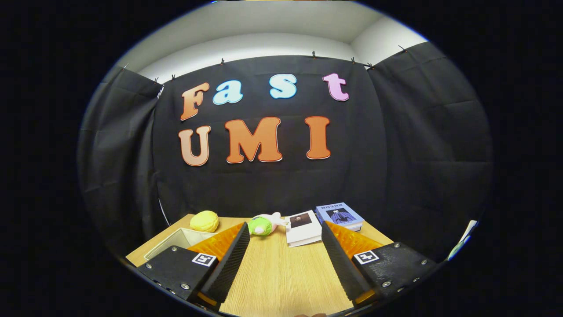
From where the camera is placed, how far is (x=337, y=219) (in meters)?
0.539

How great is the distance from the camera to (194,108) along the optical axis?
2.828 feet

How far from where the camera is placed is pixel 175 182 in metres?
0.880

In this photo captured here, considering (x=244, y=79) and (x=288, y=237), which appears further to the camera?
(x=244, y=79)

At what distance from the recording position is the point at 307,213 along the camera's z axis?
69.9 centimetres

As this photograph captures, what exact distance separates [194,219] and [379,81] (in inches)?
66.24

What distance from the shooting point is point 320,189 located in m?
0.901

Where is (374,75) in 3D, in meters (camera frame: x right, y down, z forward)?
(0.774, -0.878, 0.821)

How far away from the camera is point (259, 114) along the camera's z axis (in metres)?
0.861

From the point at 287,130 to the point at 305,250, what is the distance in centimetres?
74.7

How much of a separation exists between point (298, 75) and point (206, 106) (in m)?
0.721

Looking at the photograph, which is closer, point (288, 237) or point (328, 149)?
point (288, 237)

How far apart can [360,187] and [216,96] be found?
4.202ft

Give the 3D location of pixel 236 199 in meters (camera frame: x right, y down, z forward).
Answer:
(-0.322, 0.264, 0.887)

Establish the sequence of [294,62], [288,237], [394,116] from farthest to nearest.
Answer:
[294,62]
[394,116]
[288,237]

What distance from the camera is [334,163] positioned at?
894 millimetres

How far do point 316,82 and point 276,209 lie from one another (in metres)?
1.043

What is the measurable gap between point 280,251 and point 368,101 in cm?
120.5

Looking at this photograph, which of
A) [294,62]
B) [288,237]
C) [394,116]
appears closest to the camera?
[288,237]

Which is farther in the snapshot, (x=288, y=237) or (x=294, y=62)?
(x=294, y=62)

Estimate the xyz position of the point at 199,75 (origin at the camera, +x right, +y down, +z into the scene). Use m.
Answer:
(-0.756, -0.895, 0.846)

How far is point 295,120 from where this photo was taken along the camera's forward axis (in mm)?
868

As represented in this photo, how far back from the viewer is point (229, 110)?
0.860m
